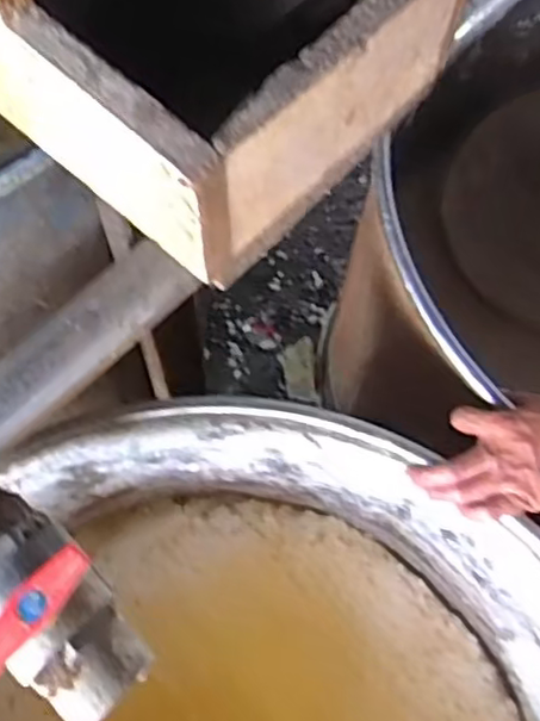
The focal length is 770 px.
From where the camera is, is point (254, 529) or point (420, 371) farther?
point (254, 529)

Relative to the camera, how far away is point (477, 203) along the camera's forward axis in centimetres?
119.1

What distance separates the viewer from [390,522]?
3.022ft

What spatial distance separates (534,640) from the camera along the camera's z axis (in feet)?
2.708

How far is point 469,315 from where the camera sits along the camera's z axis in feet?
3.773

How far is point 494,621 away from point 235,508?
33.1 cm

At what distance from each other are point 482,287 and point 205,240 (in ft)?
2.881

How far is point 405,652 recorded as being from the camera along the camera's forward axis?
0.978m

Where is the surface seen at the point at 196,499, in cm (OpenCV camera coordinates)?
(-9.7, 17.6, 102.9)

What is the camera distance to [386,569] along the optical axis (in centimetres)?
100.0

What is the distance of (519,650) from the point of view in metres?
0.885

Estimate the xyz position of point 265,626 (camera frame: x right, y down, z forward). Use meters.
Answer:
(-0.007, 0.322, 1.000)

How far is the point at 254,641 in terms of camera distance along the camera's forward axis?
3.274ft

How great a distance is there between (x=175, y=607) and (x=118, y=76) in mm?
799

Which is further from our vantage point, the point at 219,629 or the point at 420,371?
the point at 219,629

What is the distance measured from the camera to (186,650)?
3.238 ft

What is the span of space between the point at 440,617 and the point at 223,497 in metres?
0.299

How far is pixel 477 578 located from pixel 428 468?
215mm

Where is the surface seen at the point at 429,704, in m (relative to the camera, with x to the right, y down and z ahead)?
(0.184, 0.393, 0.959)

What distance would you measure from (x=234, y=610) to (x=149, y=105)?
0.798 m
